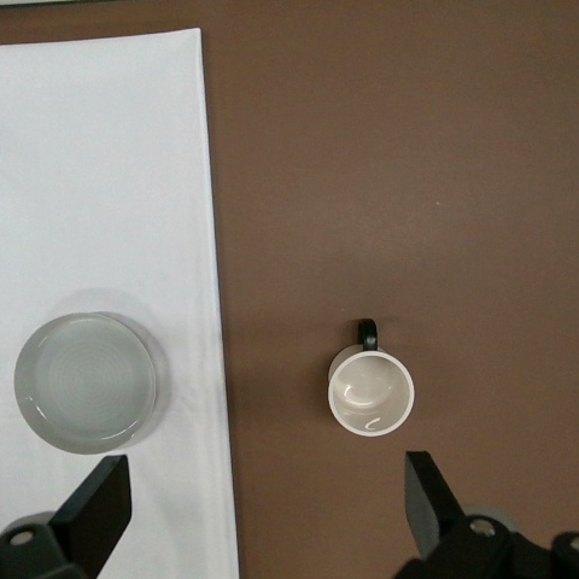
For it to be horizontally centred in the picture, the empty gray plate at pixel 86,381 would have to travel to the right.
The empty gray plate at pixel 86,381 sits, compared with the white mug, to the left in the photo.
